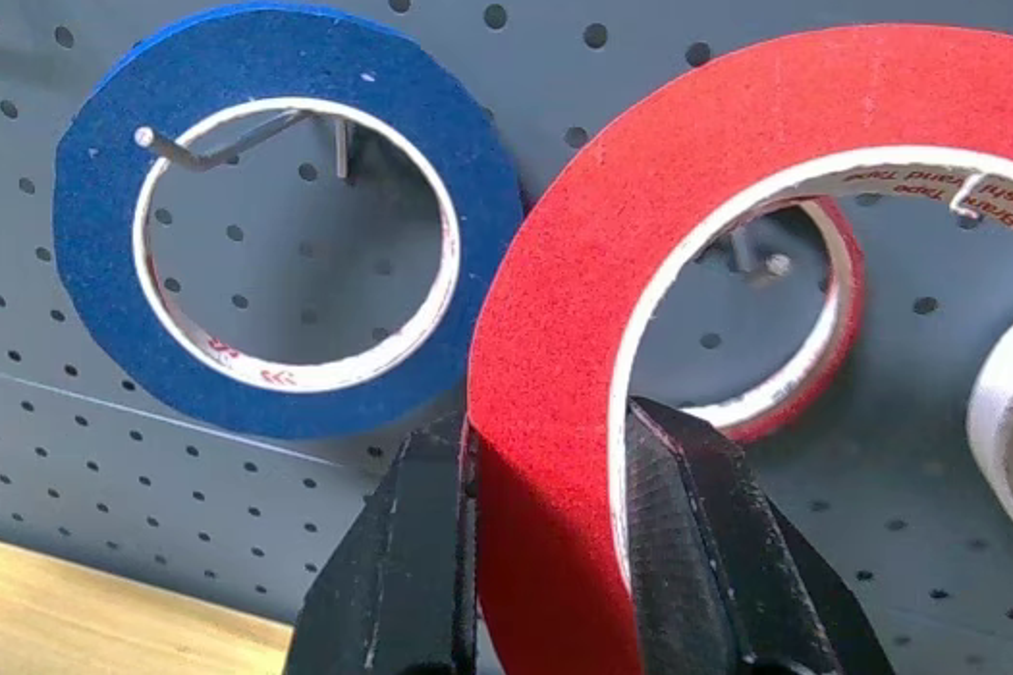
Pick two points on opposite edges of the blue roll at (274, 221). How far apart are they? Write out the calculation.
True size: about 10.9 cm
Endpoints: (200, 418), (352, 17)
Size in pixels = sqrt((352 - 200)^2 + (418 - 17)^2) = 429 px
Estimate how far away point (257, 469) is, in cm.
31.9
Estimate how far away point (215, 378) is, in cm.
20.1
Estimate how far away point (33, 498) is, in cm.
35.5
